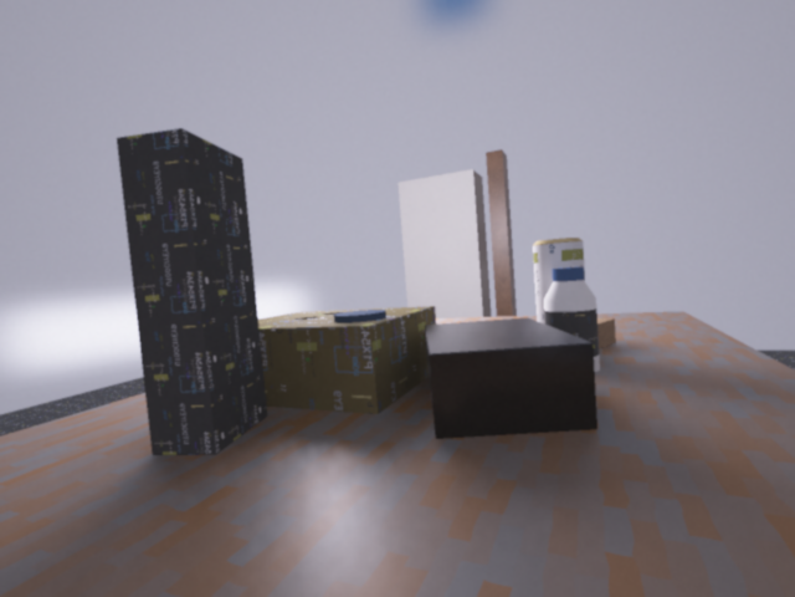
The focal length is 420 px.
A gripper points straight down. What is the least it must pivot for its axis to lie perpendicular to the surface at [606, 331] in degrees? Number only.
90
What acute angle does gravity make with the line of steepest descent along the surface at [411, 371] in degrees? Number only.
0
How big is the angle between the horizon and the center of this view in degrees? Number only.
3
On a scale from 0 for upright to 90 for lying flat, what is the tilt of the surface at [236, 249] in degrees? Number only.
0
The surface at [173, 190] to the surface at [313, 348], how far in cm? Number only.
16
